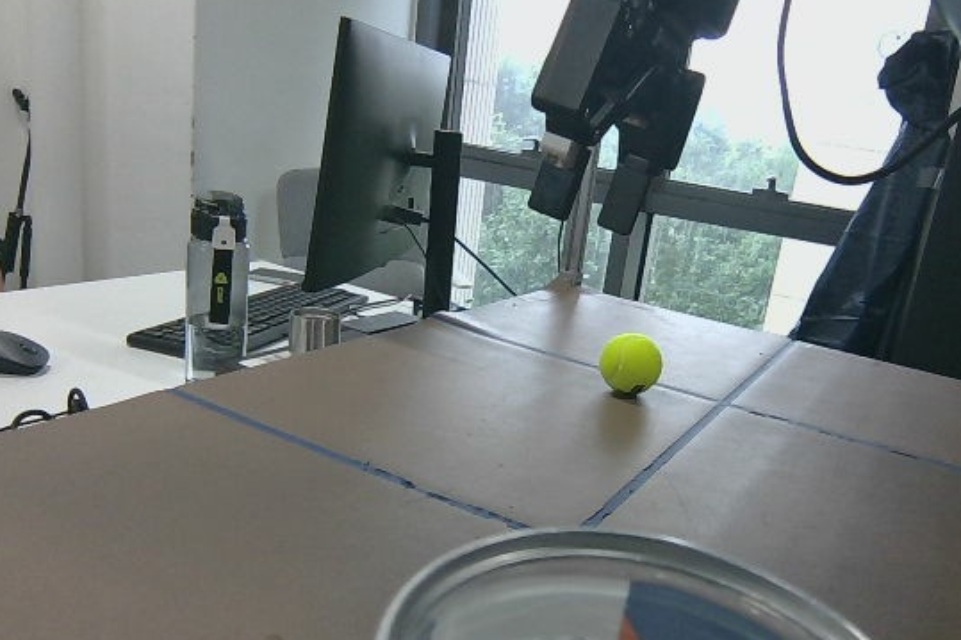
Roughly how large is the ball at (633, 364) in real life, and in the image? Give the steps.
True span ≈ 6.7 cm
Edges: (599, 364), (662, 364)
Span in the image = 662 - 599 = 63 px
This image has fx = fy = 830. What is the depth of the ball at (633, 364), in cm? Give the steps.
Distance = focal length × true span / span in the image = 830 × 6.7 / 63 = 88.3 cm
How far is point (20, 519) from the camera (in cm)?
50.5
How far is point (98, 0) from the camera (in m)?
2.135
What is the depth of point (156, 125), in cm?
215.2
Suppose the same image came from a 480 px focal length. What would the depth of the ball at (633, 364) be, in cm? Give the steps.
Distance = focal length × true span / span in the image = 480 × 6.7 / 63 = 51.0 cm
